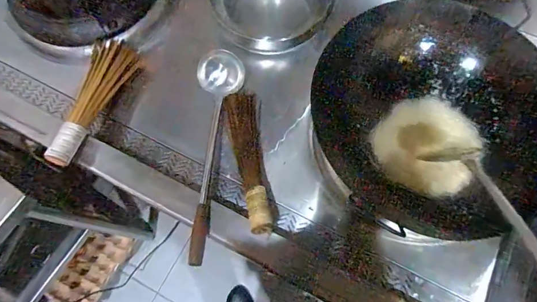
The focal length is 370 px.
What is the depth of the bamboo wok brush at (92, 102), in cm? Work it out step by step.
Edges: (128, 45), (43, 157)
Actual size parallel to the image plane: about 31.6 cm
Size in the image = sqrt((128 - 43)^2 + (157 - 45)^2) = 141 px
Distance from the camera = focal length * actual size / size in the image = 370 * 31.6 / 141 = 82.9 cm
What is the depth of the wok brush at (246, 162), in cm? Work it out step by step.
Edges: (237, 92), (259, 235)
Actual size parallel to the image plane: about 31.3 cm
Size in the image = sqrt((259 - 237)^2 + (235 - 92)^2) = 145 px
Distance from the camera = focal length * actual size / size in the image = 370 * 31.3 / 145 = 79.9 cm
